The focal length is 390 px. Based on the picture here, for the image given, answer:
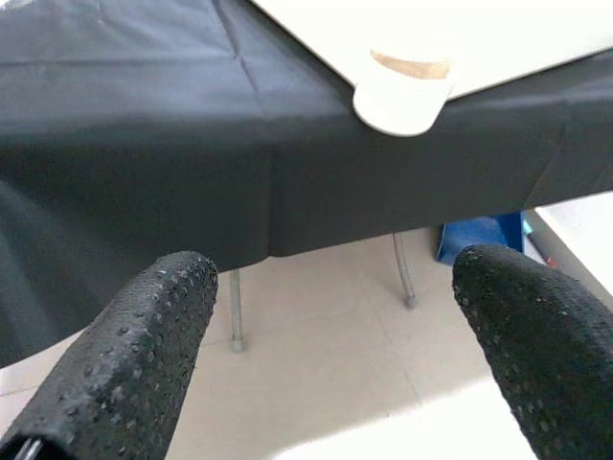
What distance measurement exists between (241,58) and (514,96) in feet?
0.69

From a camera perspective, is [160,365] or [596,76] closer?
[160,365]

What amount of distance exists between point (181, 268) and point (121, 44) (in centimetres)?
22.8

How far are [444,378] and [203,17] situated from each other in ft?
2.82

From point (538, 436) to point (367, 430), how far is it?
0.81 metres

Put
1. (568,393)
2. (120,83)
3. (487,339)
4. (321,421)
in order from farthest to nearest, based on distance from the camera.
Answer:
(321,421)
(120,83)
(487,339)
(568,393)

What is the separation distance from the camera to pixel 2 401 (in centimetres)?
69.7

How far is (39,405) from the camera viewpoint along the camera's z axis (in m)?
0.05

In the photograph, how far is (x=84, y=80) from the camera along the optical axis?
8.67 inches

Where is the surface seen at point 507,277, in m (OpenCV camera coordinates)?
(0.043, 0.010, 0.083)

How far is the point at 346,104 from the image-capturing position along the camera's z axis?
0.26m

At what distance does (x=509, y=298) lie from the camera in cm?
8.0

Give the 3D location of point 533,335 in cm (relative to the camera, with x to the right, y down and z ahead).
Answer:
(4.1, 1.9, 7.1)

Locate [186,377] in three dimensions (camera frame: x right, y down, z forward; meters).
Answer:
(-0.025, 0.030, 0.078)

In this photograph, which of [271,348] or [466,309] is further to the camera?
[271,348]

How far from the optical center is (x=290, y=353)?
84.1 centimetres

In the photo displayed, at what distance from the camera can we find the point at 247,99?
0.792 feet

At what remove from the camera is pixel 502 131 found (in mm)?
301

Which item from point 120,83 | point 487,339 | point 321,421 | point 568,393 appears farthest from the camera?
point 321,421

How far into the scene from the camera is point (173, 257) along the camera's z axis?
89mm

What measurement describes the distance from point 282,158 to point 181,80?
3.07 inches

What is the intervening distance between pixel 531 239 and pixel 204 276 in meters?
1.28
